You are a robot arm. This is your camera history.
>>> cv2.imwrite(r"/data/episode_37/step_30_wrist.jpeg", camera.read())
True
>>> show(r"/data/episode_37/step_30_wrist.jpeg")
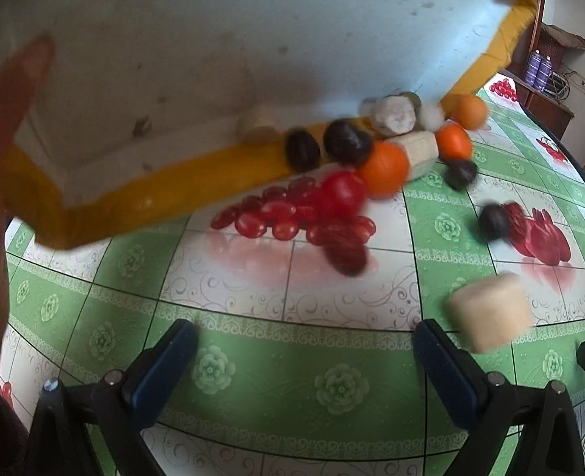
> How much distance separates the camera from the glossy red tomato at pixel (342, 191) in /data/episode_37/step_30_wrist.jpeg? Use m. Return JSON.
{"answer_m": 0.137}
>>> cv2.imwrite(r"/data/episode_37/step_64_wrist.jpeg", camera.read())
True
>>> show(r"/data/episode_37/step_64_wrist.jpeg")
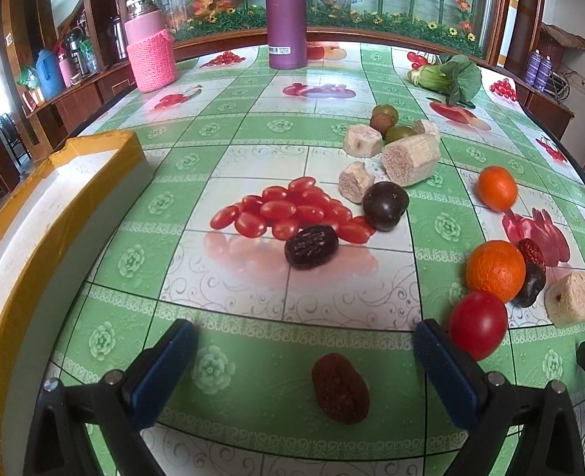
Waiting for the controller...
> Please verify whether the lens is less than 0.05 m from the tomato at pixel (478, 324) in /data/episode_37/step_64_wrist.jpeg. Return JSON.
{"answer": false}
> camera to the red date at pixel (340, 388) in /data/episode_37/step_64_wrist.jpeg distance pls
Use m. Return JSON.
{"answer_m": 0.084}
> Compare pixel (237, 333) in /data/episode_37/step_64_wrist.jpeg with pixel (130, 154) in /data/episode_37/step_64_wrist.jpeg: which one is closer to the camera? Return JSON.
{"answer": "pixel (237, 333) in /data/episode_37/step_64_wrist.jpeg"}
